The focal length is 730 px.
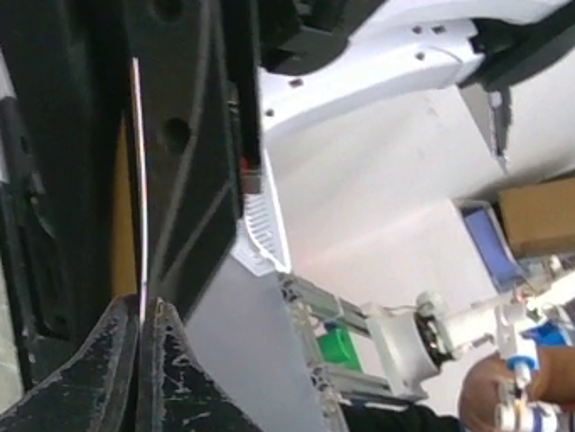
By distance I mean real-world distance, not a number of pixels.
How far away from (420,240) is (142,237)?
244.9cm

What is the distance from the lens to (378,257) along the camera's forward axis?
8.582ft

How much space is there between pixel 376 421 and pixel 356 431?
9.8 centimetres

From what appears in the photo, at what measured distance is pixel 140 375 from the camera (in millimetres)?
99

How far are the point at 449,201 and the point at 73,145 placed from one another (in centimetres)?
246.1

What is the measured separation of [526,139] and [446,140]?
36.1 centimetres

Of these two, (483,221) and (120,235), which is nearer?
(120,235)

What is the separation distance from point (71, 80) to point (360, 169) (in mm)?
1939

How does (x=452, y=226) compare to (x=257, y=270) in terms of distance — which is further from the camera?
(x=452, y=226)

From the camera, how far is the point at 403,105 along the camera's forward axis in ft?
5.960

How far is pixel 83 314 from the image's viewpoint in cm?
19.2

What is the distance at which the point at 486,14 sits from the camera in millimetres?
442

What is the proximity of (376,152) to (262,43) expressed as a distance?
173.3cm

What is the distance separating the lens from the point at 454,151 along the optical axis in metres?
2.174

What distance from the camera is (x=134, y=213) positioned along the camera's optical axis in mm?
191

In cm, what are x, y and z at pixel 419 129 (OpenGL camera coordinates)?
(33.4, 22.5, -197.2)

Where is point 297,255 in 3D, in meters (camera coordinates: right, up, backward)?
(0.027, -0.140, -2.589)

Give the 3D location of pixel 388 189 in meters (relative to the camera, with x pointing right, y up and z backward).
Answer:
(0.299, 0.079, -2.299)

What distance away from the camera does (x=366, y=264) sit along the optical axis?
262.3cm

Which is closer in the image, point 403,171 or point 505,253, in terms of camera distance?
point 403,171

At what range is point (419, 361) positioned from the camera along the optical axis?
3.833 feet

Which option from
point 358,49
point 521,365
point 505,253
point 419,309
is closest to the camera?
point 358,49

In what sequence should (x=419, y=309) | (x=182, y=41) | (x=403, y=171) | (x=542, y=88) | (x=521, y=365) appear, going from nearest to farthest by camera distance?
1. (x=182, y=41)
2. (x=521, y=365)
3. (x=419, y=309)
4. (x=542, y=88)
5. (x=403, y=171)
